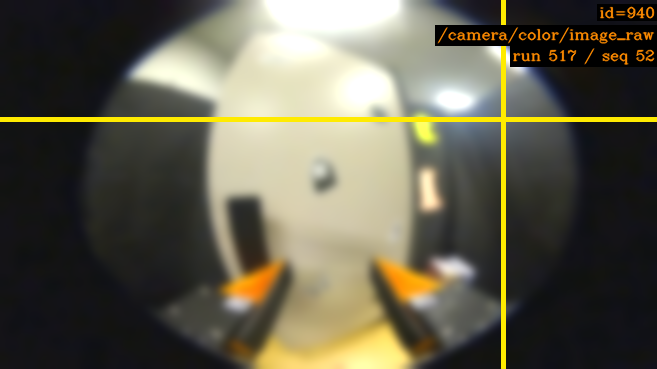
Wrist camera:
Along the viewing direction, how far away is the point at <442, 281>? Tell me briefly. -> Estimated at 0.397 m.
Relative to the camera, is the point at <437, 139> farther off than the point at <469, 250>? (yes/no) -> yes
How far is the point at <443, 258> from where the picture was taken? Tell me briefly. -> 0.911 m from the camera.
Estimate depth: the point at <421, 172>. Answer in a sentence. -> The depth is 1.033 m.
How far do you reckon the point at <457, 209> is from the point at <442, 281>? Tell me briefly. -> ~0.712 m
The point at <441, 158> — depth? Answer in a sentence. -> The camera is 1.010 m from the point at <441, 158>.
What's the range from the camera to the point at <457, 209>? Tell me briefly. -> 0.895 m.
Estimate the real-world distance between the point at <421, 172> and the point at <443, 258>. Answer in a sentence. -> I'd say 0.727 m.
